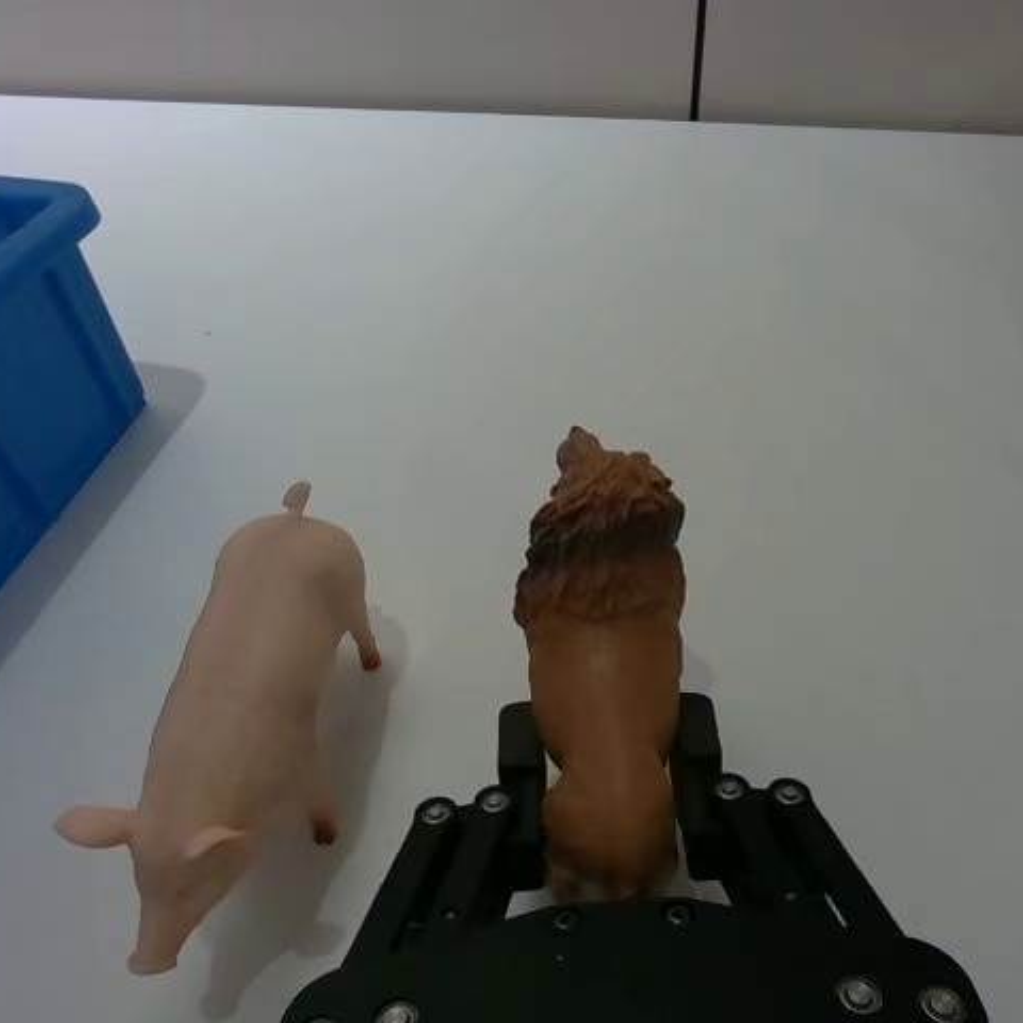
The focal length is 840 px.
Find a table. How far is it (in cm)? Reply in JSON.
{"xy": [970, 429], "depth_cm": 27.0}
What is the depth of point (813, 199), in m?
0.380
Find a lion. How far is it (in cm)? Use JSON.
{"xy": [602, 619], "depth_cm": 15.5}
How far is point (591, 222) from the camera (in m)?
0.369
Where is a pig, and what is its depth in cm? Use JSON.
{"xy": [258, 695], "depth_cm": 15.4}
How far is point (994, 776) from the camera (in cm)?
18.7
